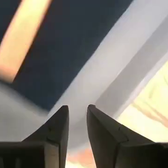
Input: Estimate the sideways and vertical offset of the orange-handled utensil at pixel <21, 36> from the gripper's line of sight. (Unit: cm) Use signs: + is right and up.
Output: -4.1, 5.0
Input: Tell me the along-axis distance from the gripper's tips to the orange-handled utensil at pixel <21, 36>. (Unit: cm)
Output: 1.8
